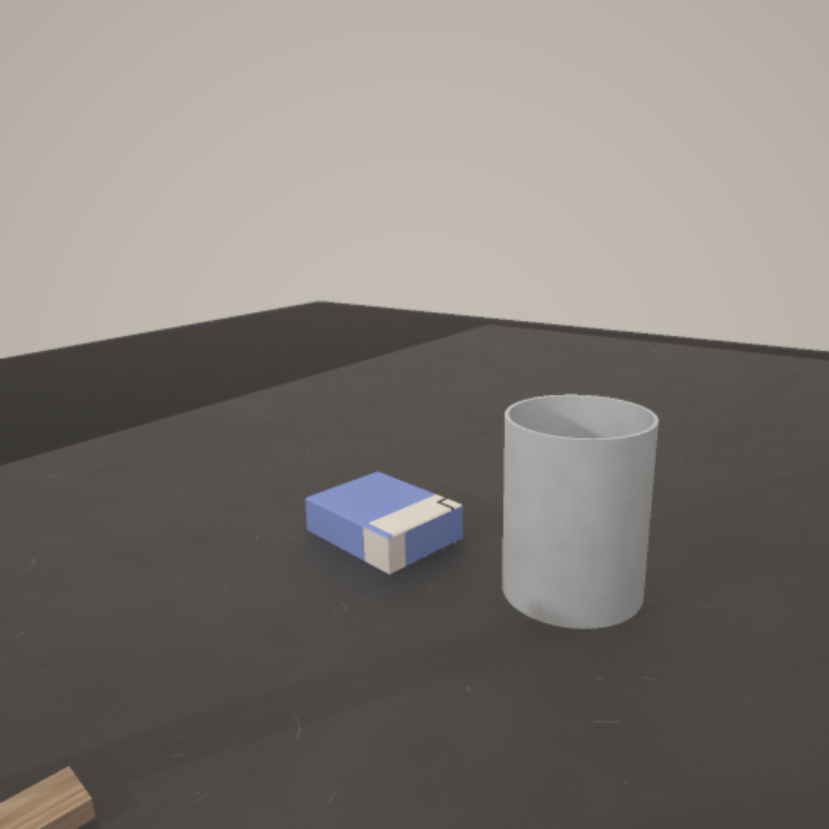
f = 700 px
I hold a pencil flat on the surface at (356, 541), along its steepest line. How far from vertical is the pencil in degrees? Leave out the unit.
0

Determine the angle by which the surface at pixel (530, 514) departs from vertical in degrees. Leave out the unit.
0

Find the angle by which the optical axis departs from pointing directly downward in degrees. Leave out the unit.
73

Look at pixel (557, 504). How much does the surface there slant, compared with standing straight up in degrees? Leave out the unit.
0

